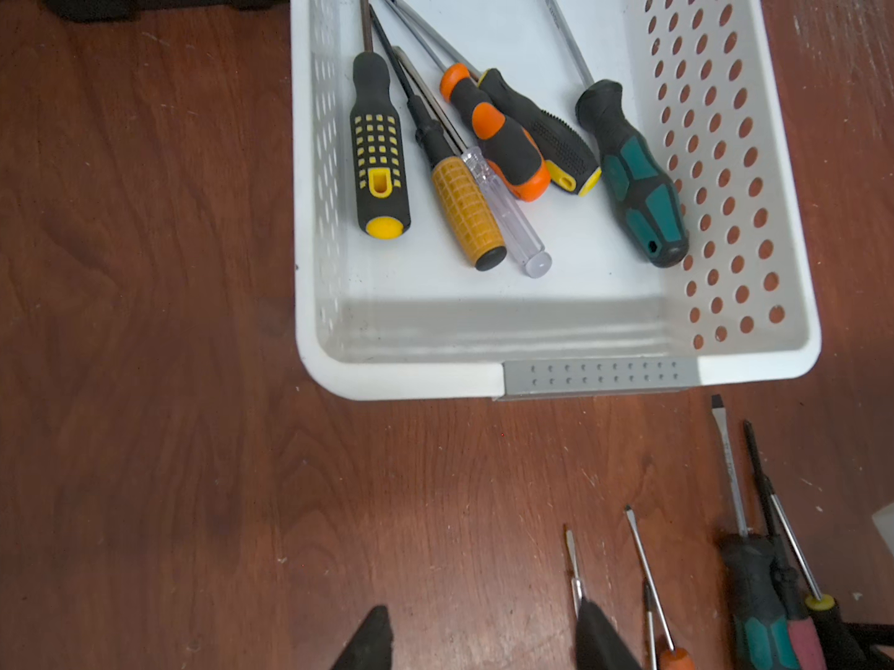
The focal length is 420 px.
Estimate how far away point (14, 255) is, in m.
0.18
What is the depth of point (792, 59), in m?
0.33
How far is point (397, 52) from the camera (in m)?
0.24
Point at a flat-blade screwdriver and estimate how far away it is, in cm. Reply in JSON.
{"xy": [374, 125], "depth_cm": 20.5}
